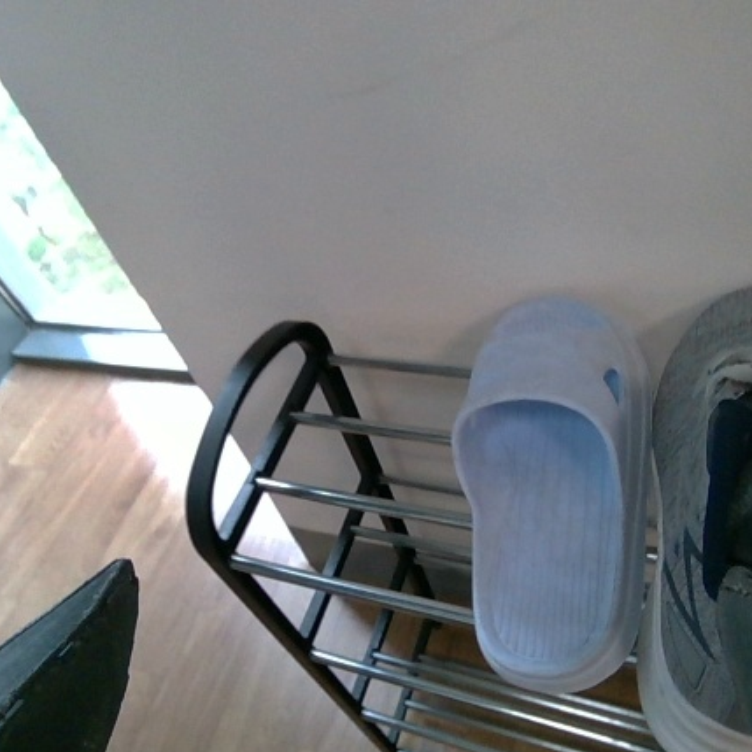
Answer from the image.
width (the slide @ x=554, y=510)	9.5 centimetres
